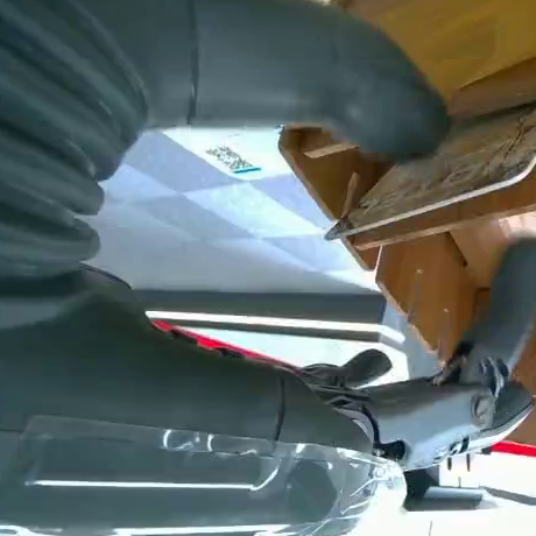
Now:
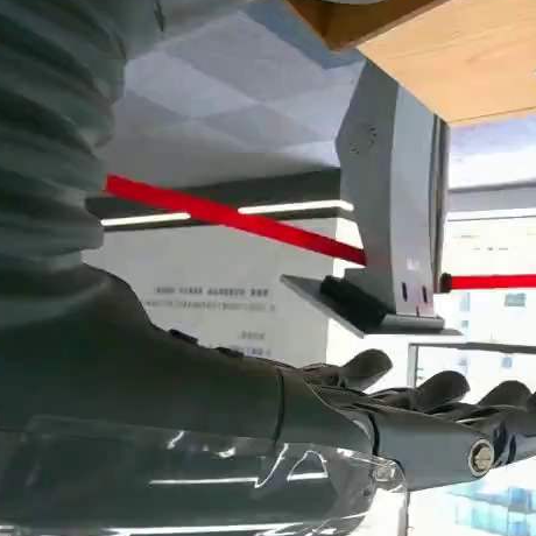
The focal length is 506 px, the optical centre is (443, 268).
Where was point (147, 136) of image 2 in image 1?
[213, 247]
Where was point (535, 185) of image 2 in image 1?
out of view
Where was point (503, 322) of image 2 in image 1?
[532, 471]
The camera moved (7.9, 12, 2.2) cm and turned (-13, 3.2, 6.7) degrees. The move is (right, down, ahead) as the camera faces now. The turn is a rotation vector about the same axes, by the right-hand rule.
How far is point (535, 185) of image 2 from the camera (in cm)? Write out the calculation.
In image 1: out of view, so can't triangulate
Depth: about 345.2 cm
